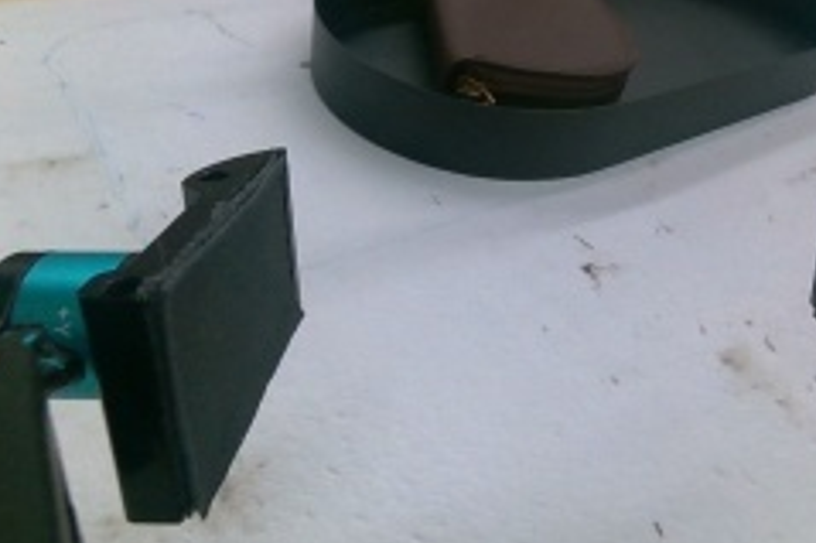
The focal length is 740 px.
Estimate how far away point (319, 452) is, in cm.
17.2
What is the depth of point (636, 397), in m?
0.201
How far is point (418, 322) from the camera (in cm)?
21.0
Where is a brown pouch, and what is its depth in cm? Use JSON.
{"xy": [534, 46], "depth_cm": 30.0}
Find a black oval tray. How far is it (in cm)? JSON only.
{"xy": [739, 29], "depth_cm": 43.3}
